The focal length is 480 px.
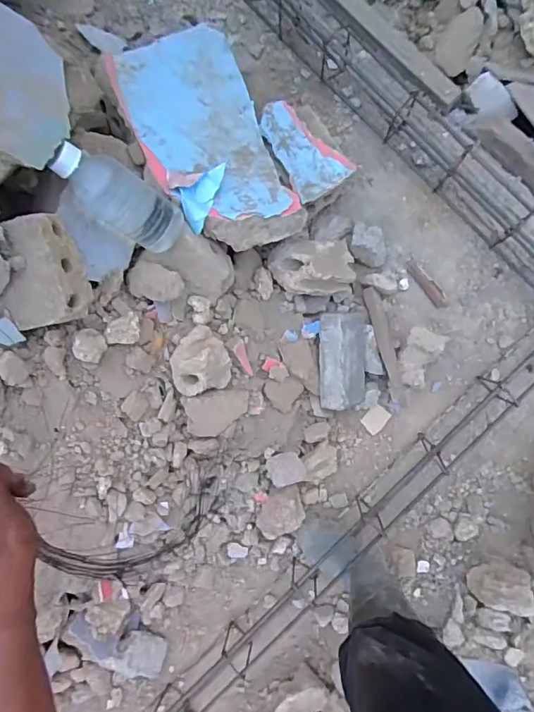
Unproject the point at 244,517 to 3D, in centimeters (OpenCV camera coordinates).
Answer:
(-5.1, 36.2, 108.3)

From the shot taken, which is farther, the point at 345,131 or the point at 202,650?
the point at 345,131

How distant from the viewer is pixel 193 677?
1.089 meters

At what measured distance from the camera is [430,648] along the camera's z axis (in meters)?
0.705

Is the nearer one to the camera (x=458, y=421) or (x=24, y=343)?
(x=24, y=343)

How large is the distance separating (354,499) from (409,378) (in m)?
0.311

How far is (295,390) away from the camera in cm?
104.0

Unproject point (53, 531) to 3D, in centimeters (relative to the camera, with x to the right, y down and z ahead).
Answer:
(-36.8, 30.4, 83.6)

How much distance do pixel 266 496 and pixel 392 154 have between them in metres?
0.862

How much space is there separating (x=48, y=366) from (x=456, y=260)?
3.099 feet

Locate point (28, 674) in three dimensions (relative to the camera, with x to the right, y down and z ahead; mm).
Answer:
(-171, 228, 346)

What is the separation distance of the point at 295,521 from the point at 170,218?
0.681m

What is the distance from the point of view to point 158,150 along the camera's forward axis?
0.911 metres

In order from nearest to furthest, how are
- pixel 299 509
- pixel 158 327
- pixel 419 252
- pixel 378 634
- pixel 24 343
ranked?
pixel 378 634
pixel 24 343
pixel 158 327
pixel 299 509
pixel 419 252

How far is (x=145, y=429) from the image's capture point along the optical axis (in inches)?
35.41

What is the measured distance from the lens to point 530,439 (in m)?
1.157

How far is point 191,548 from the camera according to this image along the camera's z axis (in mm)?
1042

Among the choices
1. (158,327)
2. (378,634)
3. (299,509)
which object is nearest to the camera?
(378,634)

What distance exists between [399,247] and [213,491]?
74.2cm

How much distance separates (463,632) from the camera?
102.7cm

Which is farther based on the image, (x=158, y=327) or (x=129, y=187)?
(x=158, y=327)

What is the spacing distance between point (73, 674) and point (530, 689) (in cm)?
93.5

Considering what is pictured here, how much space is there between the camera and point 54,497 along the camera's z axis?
835 mm
